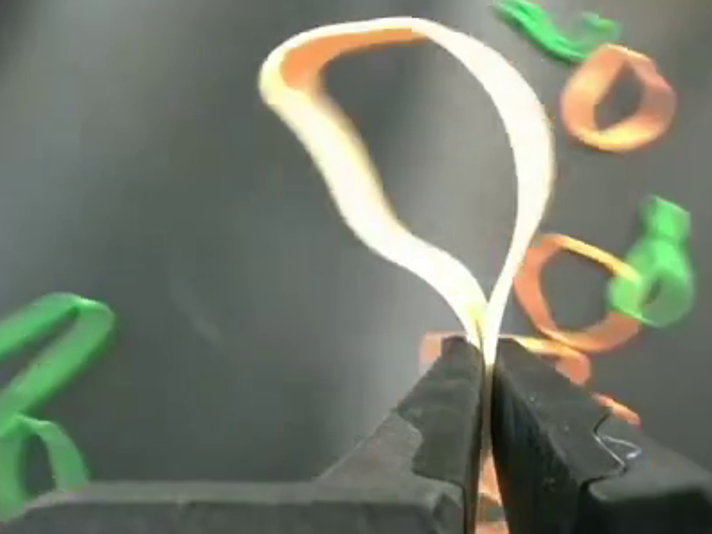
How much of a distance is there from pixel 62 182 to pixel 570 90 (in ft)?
0.885

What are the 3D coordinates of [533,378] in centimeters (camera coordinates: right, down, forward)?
(2.6, 1.7, 8.4)

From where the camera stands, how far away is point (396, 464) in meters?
0.061

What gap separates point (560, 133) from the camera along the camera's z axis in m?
0.314

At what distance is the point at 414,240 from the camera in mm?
292

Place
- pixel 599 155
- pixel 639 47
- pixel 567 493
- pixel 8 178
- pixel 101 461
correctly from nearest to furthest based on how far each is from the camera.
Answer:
pixel 567 493, pixel 101 461, pixel 8 178, pixel 599 155, pixel 639 47

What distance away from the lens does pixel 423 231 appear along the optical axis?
0.294 meters

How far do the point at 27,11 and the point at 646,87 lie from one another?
339mm

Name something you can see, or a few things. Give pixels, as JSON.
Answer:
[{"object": "tan rubber band", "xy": [427, 166]}]

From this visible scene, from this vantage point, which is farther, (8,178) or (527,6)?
(527,6)

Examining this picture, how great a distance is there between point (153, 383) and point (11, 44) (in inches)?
7.33

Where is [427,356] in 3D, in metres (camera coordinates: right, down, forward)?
(0.034, 0.043, 0.276)

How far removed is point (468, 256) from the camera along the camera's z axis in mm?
291

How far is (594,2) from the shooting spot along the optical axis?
13.53 inches

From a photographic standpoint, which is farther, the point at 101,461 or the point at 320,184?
the point at 320,184

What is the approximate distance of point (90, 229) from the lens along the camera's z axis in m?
0.285

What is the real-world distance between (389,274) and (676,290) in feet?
0.506

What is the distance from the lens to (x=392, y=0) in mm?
333
